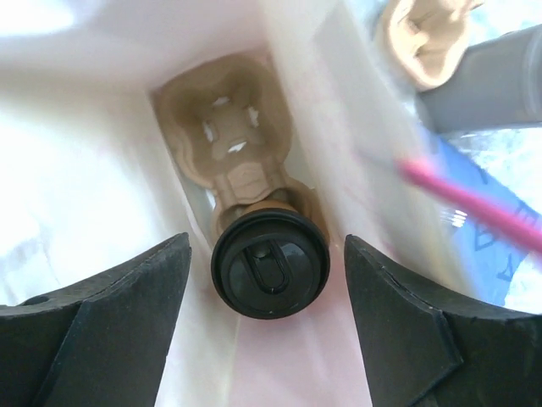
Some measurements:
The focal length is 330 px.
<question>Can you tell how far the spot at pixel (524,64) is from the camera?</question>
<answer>I'd estimate 31.8 cm.</answer>
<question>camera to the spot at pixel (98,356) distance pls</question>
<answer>That's 7.6 cm.</answer>
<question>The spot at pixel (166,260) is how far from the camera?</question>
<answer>Roughly 12.0 cm.</answer>
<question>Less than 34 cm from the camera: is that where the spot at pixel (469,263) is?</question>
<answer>no</answer>
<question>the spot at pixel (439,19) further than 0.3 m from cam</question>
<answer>yes</answer>
